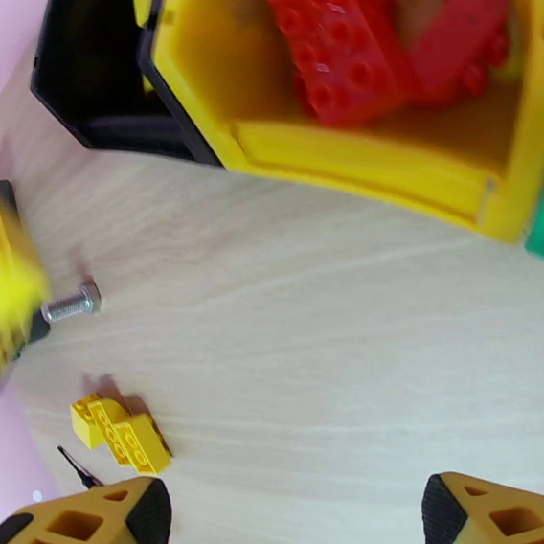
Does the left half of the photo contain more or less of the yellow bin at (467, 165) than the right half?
less
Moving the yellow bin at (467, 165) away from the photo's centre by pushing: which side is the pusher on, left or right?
left
